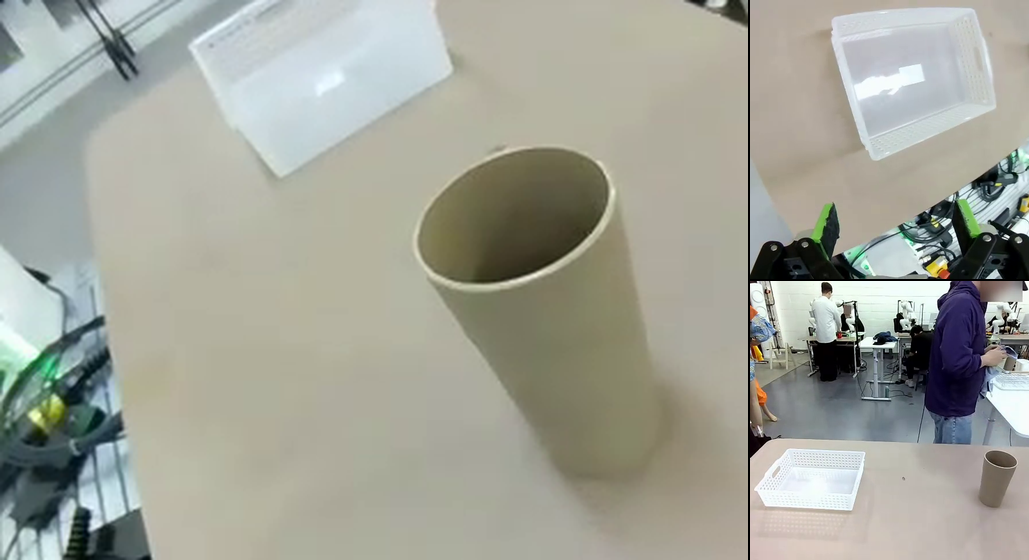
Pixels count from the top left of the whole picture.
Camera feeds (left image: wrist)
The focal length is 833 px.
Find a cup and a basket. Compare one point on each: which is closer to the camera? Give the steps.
Cup: at (545, 306), depth ≈ 31.6 cm
Basket: at (262, 126), depth ≈ 67.8 cm
Comparison: 31.6 < 67.8
Answer: cup
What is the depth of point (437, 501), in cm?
45.1
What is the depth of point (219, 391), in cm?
57.1
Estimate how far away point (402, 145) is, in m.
0.675
